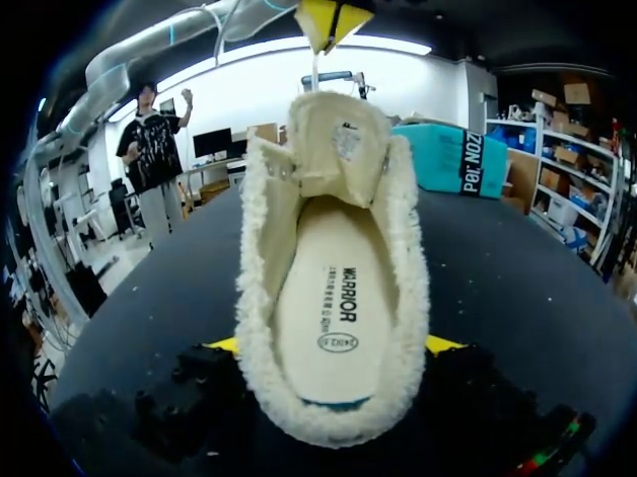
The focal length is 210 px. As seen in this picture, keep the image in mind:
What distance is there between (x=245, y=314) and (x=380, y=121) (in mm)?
121

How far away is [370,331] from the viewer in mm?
83

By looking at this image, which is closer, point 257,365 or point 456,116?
point 257,365

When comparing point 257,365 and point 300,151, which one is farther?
point 300,151

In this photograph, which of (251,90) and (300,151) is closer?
(300,151)

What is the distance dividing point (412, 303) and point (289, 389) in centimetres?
5.1

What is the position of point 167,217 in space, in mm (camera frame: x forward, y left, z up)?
(1544, 1342, 214)

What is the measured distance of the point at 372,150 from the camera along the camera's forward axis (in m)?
0.115

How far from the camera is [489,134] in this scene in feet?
7.634

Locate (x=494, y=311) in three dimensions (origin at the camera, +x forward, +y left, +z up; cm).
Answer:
(10.8, -12.7, -5.1)

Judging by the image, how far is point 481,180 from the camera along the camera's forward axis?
361 mm

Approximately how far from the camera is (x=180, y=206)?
1600 mm

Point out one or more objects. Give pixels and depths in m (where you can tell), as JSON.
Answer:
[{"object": "white strand", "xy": [314, 67]}, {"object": "tongue", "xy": [334, 139], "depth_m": 0.128}, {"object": "insole", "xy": [334, 300], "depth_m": 0.099}]

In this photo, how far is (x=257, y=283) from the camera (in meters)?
0.079

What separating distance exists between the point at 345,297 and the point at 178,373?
8.3 cm

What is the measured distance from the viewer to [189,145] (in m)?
2.713

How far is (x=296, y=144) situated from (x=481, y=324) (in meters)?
0.171

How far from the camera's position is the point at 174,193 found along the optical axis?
1.519 meters
